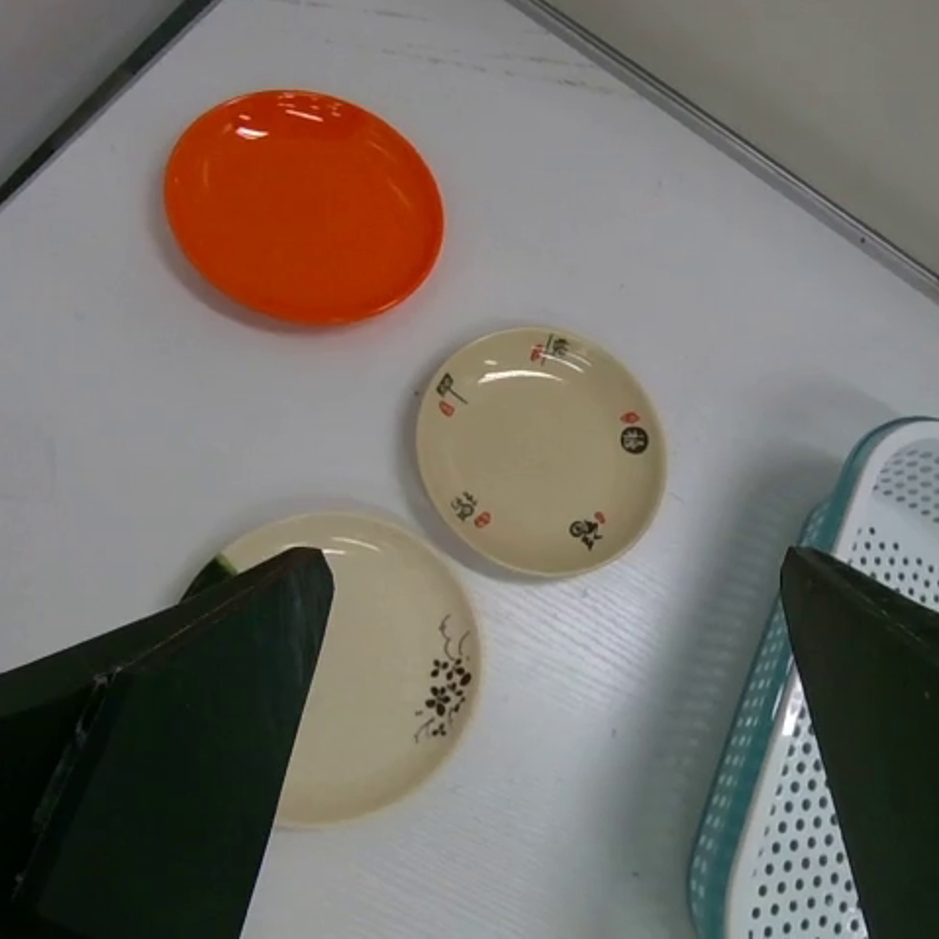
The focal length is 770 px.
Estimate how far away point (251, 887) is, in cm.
11.7
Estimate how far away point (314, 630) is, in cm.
14.3
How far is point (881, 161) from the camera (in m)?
0.57
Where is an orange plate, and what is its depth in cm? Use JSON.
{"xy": [304, 204], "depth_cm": 44.3}
